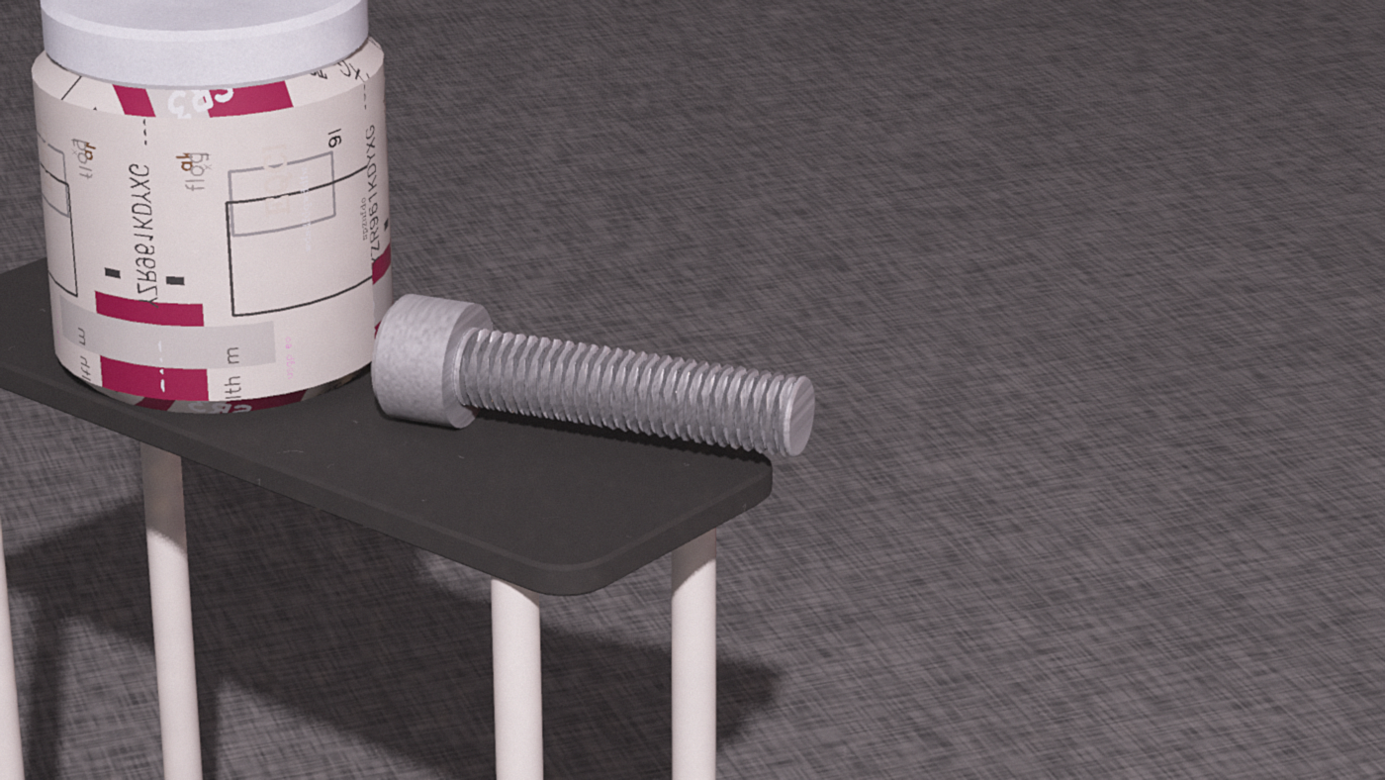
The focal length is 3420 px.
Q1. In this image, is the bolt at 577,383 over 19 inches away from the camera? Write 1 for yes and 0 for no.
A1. 1

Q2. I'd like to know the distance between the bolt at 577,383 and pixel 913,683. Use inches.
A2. 16.0 inches

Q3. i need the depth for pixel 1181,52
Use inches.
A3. 73.2 inches

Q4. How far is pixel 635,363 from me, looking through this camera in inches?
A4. 32.3 inches

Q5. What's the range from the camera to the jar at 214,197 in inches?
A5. 32.5 inches

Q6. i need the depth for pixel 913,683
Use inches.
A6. 47.3 inches

